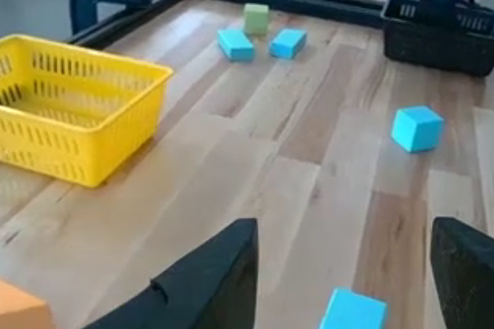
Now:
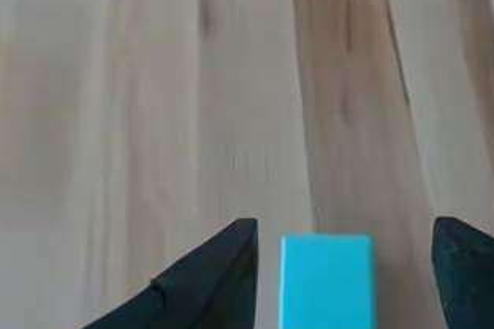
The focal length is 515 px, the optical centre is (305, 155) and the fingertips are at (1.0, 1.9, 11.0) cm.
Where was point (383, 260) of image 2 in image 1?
out of view
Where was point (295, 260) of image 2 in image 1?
[339, 302]
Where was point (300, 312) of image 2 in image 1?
out of view
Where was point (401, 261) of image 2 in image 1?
out of view
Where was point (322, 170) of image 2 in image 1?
[360, 289]
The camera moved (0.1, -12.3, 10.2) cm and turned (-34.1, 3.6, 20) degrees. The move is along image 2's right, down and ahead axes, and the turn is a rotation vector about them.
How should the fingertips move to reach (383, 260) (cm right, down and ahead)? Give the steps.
Match in image 1: out of view, so can't triangulate
Estimated depth: about 18.9 cm
Right of the camera = (x - centre x) * depth / focal length = (383 - 305) * 18.9 / 515 = 2.9 cm
Down from the camera = (y - centre y) * depth / focal length = (260 - 155) * 18.9 / 515 = 3.9 cm
Offset = (right, down, depth) - fingertips = (2.9, 3.9, 18.9) - (1.0, 1.9, 11.0) = (1.9, 2.0, 7.9) cm
Between the fingers? no
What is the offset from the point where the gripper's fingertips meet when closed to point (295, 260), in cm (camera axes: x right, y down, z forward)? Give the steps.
Match in image 1: (339, 302)
Lens distortion: small
Corrected for the turn = (339, 302) rotated by (34.1, -3.6, -20) degrees = (300, -23)
Shift in y = -23 - 260 = -283 px
Pixels from centre = -23 - 155 = -178 px
Depth = (focal length * move down - pixels from centre * move ahead) / shift = (515 * (-12.3) - (-178) * 10.2) / (-283) = (-6334.5 - (-1815.6)) / (-283) = -4518.9 / (-283) = 16.0 cm
Right of the camera = (x - centre x) * depth / focal length = (295 - 305) * 16.0 / 515 = -0.3 cm
Down from the camera = (y - centre y) * depth / focal length = (260 - 155) * 16.0 / 515 = 3.3 cm
Offset = (right, down, depth) - fingertips = (-0.3, 3.3, 16.0) - (1.0, 1.9, 11.0) = (-1.3, 1.4, 5.0) cm
Between the fingers? no
